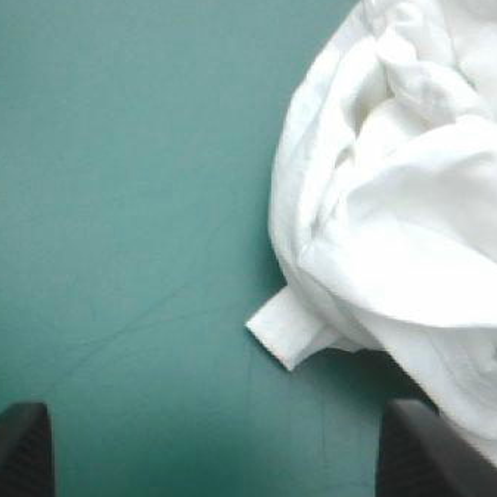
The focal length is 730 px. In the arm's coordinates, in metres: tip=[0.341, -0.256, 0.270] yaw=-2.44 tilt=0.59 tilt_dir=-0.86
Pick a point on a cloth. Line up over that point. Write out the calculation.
Cloth: at (447, 232)
Going straight down, the gripper lands at: (224, 437)
Error right in the image ≈ 0.075 m
Error up in the image ≈ 0.064 m
Image right, in the arm's axes = (cos(yaw), sin(yaw)) = (cos(-2.44), sin(-2.44)) = (-0.764, -0.645)
Image up, in the arm's axes = (-sin(yaw), cos(yaw)) = (0.645, -0.764)
Move = error right · image right + error up · image up = 0.075 · (-0.764, -0.645) + 0.064 · (0.645, -0.764) = (-0.016, -0.097) m
New position = tip + move = (0.341, -0.256) + (-0.016, -0.097) = (0.325, -0.353) m
Distance to move = √((-0.016)² + (-0.097)²) = 0.098 m
Lined up already (within 0.02 m)? 0.098 ≥ 0.02, so no
